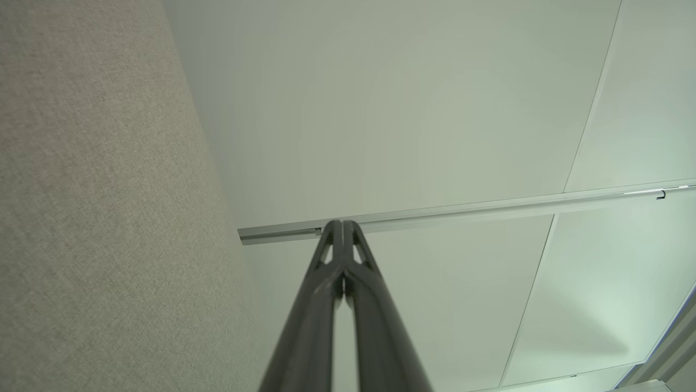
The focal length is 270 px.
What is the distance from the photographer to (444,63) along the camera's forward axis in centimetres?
64.5

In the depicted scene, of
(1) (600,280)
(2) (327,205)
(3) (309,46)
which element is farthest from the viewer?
(1) (600,280)

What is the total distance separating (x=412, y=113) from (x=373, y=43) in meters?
0.19

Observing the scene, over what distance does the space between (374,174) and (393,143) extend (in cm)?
9.9

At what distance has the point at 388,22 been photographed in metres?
0.60

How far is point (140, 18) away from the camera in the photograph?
0.873 ft

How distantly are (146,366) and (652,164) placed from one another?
1.30 m

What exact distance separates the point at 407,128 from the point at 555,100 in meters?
0.40

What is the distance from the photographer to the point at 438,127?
2.325 feet

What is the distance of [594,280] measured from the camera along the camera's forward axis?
995mm

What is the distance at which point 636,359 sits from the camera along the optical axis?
1156mm

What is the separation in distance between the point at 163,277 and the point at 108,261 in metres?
0.06

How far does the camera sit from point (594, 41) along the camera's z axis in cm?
63.3

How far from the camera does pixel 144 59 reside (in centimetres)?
26.2

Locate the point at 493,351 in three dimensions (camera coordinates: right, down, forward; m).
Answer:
(0.661, 0.703, 1.159)

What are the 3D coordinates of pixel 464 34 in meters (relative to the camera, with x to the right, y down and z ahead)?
(0.270, -0.373, 0.620)

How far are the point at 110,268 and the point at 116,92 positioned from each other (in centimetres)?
14.1

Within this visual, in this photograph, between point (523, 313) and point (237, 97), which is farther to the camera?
point (523, 313)

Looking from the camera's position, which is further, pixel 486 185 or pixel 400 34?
pixel 486 185

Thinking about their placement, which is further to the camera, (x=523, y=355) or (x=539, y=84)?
(x=523, y=355)

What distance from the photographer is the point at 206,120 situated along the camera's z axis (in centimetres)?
64.6

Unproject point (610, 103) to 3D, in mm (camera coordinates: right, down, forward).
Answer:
(718, -253, 704)

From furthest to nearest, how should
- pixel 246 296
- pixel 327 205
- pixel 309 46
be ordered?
pixel 327 205 > pixel 309 46 > pixel 246 296
